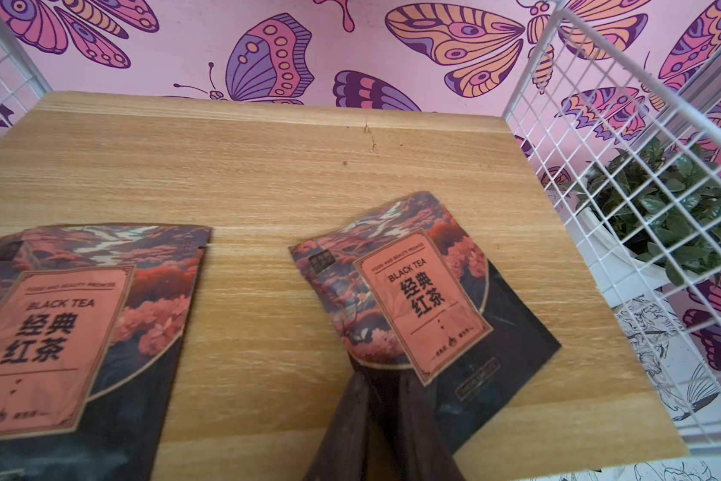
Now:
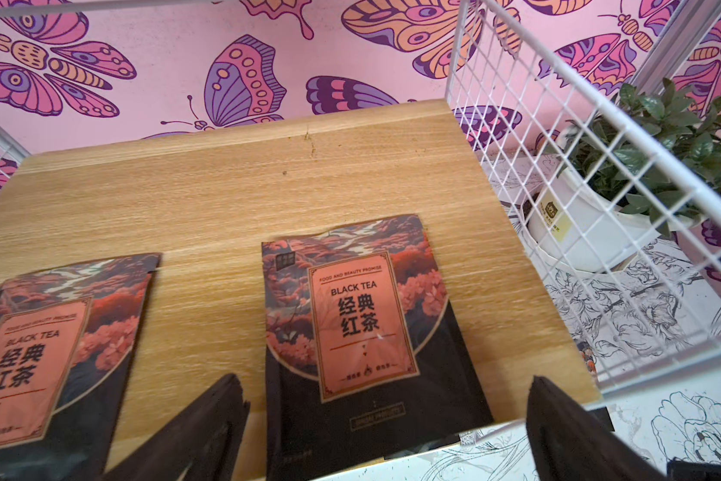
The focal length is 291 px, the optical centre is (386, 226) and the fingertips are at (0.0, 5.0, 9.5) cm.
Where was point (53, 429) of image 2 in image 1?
[87, 420]
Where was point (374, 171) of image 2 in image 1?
[439, 179]
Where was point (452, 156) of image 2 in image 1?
[516, 177]
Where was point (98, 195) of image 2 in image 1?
[134, 149]
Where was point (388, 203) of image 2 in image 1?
[456, 215]
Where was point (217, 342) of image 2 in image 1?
[281, 340]
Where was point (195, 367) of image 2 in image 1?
[255, 365]
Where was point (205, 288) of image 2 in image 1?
[263, 275]
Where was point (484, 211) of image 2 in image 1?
[553, 239]
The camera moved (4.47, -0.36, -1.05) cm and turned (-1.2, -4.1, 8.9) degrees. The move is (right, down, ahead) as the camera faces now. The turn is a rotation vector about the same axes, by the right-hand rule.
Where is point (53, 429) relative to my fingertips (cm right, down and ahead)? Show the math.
In image 1: (87, 420)
Lens distortion: small
Corrected for the turn = (87, 420) rotated by (1.2, 4.1, -8.9) degrees = (160, 438)
Parallax in x = 160 - 53 = 107 px
Pixels from centre = 160 - 386 = -226 px
Depth = (focal length * move right - pixels from centre * move ahead) / parallax = (291 * 4.47 - (-226) * (-1.05)) / 107 = (1300.77 - 237.3) / 107 = 1063.47 / 107 = 9.9 cm
Right of the camera ~ -11.4 cm
Down from the camera ~ 6.5 cm
From the fingertips = (right, down, depth) - fingertips = (-11.4, 6.5, 9.9) - (0.0, 5.0, 9.5) = (-11.4, 1.5, 0.4) cm
If I closed now, would that point be between the fingertips? no
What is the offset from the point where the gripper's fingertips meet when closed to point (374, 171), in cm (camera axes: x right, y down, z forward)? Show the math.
In image 1: (439, 179)
Lens distortion: small
Corrected for the turn = (439, 179) rotated by (1.2, 4.1, -8.9) degrees = (452, 163)
Parallax in x = 452 - 374 = 78 px
Pixels from centre = 452 - 386 = 66 px
Depth = (focal length * move right - pixels from centre * move ahead) / parallax = (291 * 4.47 - 66 * (-1.05)) / 78 = (1300.77 - (-69.3)) / 78 = 1370.07 / 78 = 17.6 cm
Right of the camera ~ -0.8 cm
Down from the camera ~ -3.1 cm
From the fingertips = (right, down, depth) - fingertips = (-0.8, -3.1, 17.6) - (0.0, 5.0, 9.5) = (-0.8, -8.1, 8.1) cm
If I closed now, would that point be between the fingertips? no
